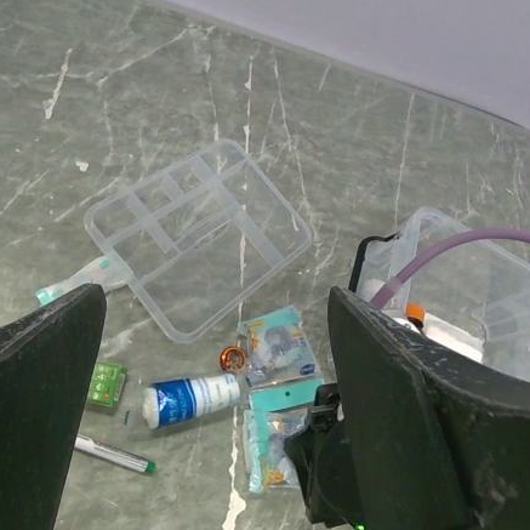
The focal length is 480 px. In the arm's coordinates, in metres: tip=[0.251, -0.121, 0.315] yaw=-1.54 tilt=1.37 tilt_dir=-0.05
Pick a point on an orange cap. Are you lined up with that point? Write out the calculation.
Orange cap: pixel (417, 311)
Where the gripper would land if lowered straight down: (102, 416)
Offset right in the image ≈ 0.317 m
Offset up in the image ≈ 0.123 m
Image right, in the arm's axes = (cos(yaw), sin(yaw)) = (cos(-1.54), sin(-1.54)) = (0.031, -1.000)
Image up, in the arm's axes = (-sin(yaw), cos(yaw)) = (1.000, 0.031)
Move = offset right × image right + offset up × image up = 0.317 × (0.031, -1.000) + 0.123 × (1.000, 0.031) = (0.133, -0.313) m
Target = tip + move = (0.251, -0.121) + (0.133, -0.313) = (0.384, -0.434) m
Distance to move = √(0.133² + (-0.313)²) = 0.340 m
Lined up (within 0.02 m)? 0.340 ≥ 0.02, so no
